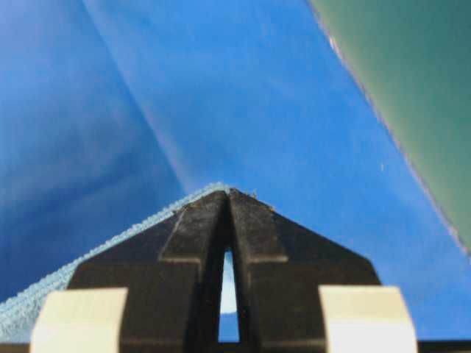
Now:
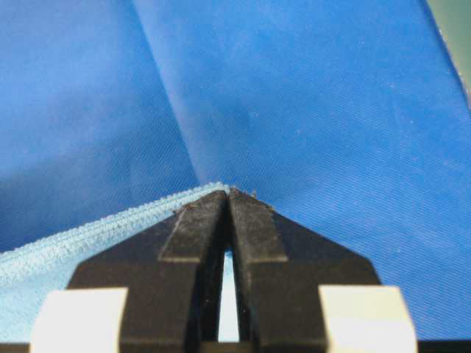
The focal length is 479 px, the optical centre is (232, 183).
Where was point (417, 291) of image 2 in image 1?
[275, 123]
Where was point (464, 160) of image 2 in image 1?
[301, 36]
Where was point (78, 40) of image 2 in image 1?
out of view
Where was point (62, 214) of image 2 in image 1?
[10, 92]
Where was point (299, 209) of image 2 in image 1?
[185, 77]
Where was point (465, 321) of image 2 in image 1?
[310, 140]
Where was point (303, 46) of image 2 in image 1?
out of view
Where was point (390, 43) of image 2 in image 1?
out of view
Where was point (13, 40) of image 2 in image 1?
out of view
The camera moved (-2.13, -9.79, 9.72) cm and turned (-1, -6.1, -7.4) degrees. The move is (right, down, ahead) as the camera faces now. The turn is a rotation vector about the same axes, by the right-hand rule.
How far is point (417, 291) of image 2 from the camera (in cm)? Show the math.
Same point in image 1: (275, 123)
Lens distortion: small
Without the rotation = (275, 123) rotated by (1, 6.1, 7.4) degrees = (335, 123)
Shift in y = 123 - 291 = -168 px
Pixels from centre = 123 - 183 = -60 px
Depth = (focal length · move down - pixels from centre · move ahead) / shift = (479 · (-9.79) - (-60) · 9.72) / (-168) = (-4689.41 - (-583.2)) / (-168) = -4106.21 / (-168) = 24.4 cm
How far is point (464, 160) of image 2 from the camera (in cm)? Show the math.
Same point in image 1: (301, 36)
Lens distortion: small
Without the rotation = (301, 36) rotated by (1, 6.1, 7.4) degrees = (374, 37)
Shift in y = 37 - 160 = -123 px
Pixels from centre = 37 - 183 = -146 px
Depth = (focal length · move down - pixels from centre · move ahead) / shift = (479 · (-9.79) - (-146) · 9.72) / (-123) = (-4689.41 - (-1419.12)) / (-123) = -3270.29 / (-123) = 26.6 cm
